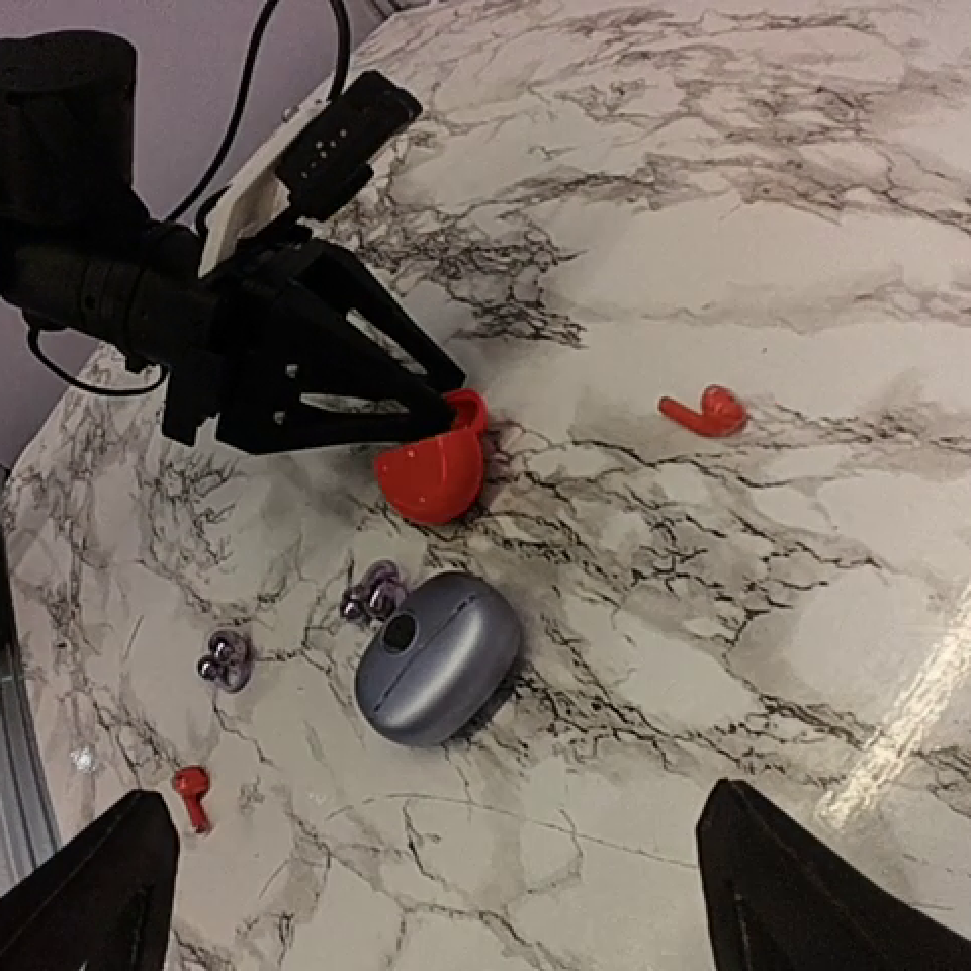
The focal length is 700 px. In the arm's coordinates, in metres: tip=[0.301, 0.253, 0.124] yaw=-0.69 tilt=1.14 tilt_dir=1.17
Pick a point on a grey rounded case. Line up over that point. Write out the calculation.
Grey rounded case: pixel (439, 656)
Where the gripper would land: (658, 853)
Gap right in the picture: about -0.055 m
Gap up in the picture: about 0.068 m
Picture right, in the arm's axes = (cos(yaw), sin(yaw)) = (cos(-0.69), sin(-0.69)) = (0.771, -0.637)
Picture up, in the arm's axes = (-sin(yaw), cos(yaw)) = (0.637, 0.771)
Move = gap right * picture right + gap up * picture up = -0.055 * (0.771, -0.637) + 0.068 * (0.637, 0.771) = (0.001, 0.087) m
New position = tip + move = (0.301, 0.253) + (0.001, 0.087) = (0.302, 0.340) m
Distance to move = sqrt(0.001^2 + 0.087^2) = 0.087 m
Lined up already (within 0.02 m)? 0.087 >= 0.02, so no
